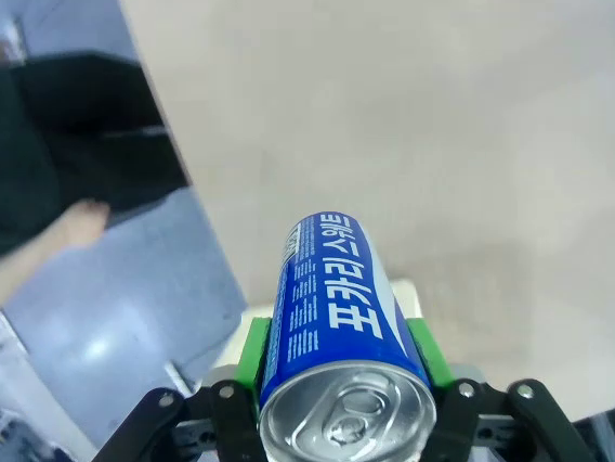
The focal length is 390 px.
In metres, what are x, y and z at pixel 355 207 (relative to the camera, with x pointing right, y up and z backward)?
(0.058, 0.028, -0.469)

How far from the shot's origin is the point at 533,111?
37.7 cm

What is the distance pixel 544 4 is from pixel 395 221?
316mm

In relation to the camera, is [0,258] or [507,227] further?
[0,258]

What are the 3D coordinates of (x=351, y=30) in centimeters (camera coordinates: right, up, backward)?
(4.7, 21.8, -38.9)

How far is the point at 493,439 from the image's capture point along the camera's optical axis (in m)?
0.09

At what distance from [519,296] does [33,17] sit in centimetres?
215.8

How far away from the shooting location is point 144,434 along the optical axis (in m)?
0.08

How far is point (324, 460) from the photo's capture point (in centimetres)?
10.4

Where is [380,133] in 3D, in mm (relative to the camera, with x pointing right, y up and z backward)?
(82, 109, -428)

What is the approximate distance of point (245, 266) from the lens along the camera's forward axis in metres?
0.53

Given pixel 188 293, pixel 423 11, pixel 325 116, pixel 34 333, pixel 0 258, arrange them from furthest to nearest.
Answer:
pixel 34 333
pixel 188 293
pixel 0 258
pixel 325 116
pixel 423 11

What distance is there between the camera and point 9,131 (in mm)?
521

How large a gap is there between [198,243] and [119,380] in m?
1.23

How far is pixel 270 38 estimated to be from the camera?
40.9 centimetres

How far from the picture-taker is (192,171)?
0.49 m

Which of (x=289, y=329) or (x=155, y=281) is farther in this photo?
(x=155, y=281)

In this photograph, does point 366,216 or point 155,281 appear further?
point 155,281

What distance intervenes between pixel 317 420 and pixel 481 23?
0.42 metres

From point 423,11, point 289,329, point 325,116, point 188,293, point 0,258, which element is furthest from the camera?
point 188,293

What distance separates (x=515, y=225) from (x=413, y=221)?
0.13m

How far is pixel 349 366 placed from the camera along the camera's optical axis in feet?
0.31

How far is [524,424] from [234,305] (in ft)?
5.47
